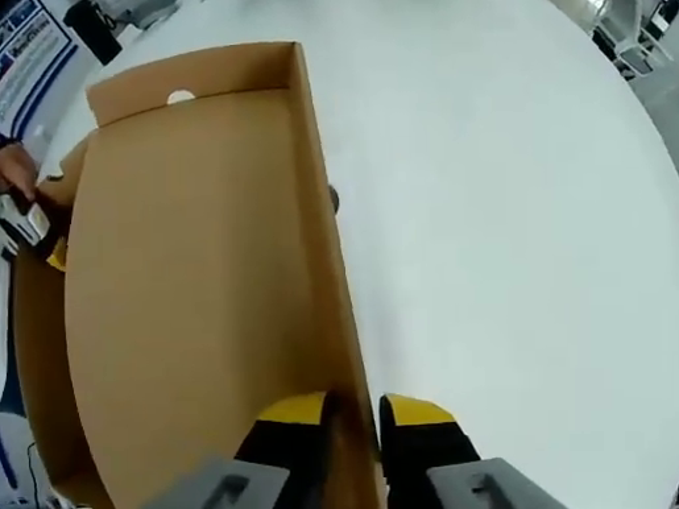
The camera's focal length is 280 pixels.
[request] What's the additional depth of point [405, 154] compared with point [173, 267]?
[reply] 74 millimeters
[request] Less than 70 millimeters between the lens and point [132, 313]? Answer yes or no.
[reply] No
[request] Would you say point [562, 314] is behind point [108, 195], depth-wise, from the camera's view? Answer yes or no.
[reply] Yes
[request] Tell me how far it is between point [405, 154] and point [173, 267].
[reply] 179 millimeters
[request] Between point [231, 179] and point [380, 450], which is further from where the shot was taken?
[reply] Point [231, 179]
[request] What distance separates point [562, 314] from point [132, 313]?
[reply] 293 millimeters
